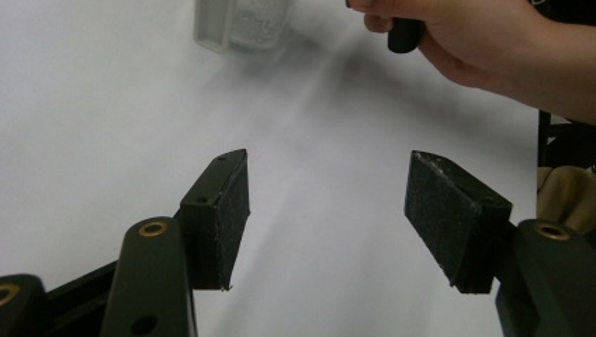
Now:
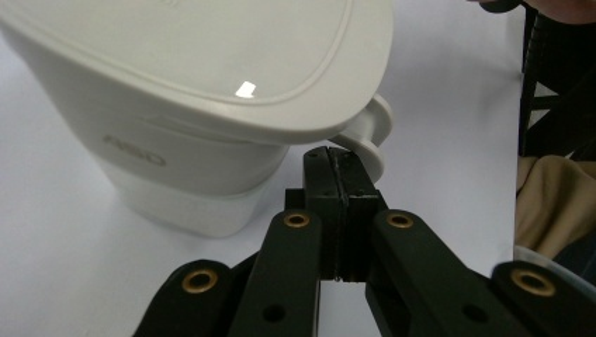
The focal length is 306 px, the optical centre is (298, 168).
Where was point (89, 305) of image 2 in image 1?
hidden
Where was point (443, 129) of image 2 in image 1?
[474, 133]
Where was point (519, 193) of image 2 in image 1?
[538, 192]
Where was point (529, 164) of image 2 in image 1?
[546, 172]
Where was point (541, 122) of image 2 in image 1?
[556, 140]
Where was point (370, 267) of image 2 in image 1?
on the gripper
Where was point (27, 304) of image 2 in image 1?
hidden
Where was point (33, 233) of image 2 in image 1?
[179, 183]
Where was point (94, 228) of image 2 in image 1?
hidden
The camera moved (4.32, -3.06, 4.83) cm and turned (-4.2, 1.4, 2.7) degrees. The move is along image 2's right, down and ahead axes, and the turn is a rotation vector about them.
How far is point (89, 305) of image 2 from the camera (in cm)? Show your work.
In image 1: hidden, so can't triangulate
Depth by eye ≈ 13.2 cm
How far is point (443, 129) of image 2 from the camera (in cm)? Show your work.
In image 1: (474, 133)
Lens distortion: small
With the camera's turn undone = (474, 133) rotated by (4.2, -1.4, -2.7) degrees = (464, 103)
Shift in y = 103 - 129 = -26 px
Pixels from centre = 103 - 168 = -65 px
Depth = (focal length · move down - pixels from centre · move ahead) / shift = (306 · (-3.06) - (-65) · 4.83) / (-26) = (-936.36 - (-313.95)) / (-26) = -622.41 / (-26) = 23.9 cm
